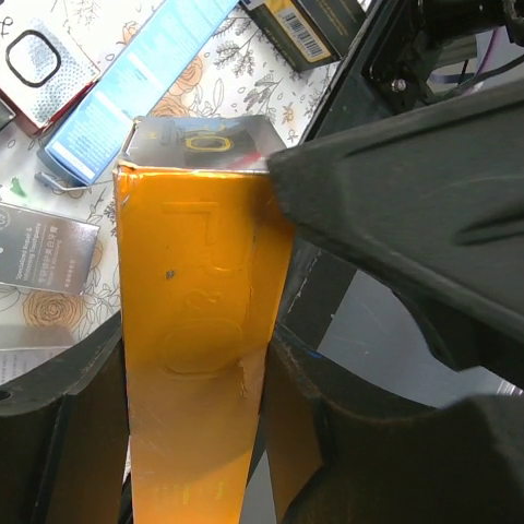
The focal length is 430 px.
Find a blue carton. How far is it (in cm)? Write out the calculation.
Pixel: (88, 141)
Opposite edges: (114, 61), (159, 98)
Size in the image = sqrt((159 - 114)**2 + (98 - 61)**2) = 58 px
Physical size ~ 3.2 cm
Depth = focal length * physical size / size in the image = 430 * 3.2 / 58 = 23.7 cm
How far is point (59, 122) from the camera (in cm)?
24.0
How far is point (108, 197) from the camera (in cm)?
28.8
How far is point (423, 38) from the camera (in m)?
0.394
